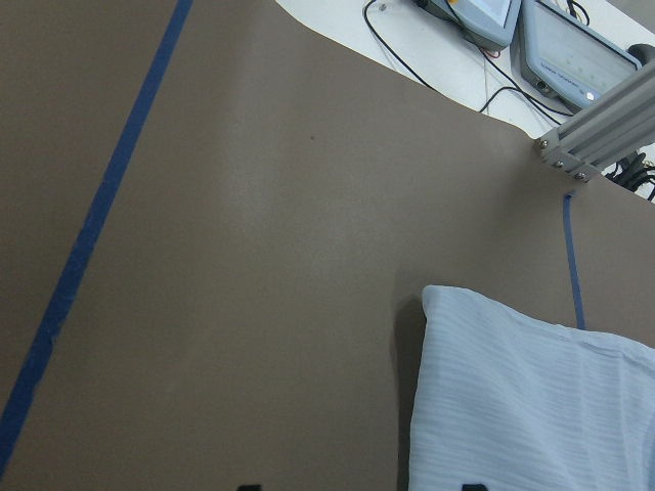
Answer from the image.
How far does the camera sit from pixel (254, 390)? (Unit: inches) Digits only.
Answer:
10.8
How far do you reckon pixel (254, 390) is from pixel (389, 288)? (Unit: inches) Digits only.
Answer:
4.9
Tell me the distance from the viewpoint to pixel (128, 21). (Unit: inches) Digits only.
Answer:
13.2
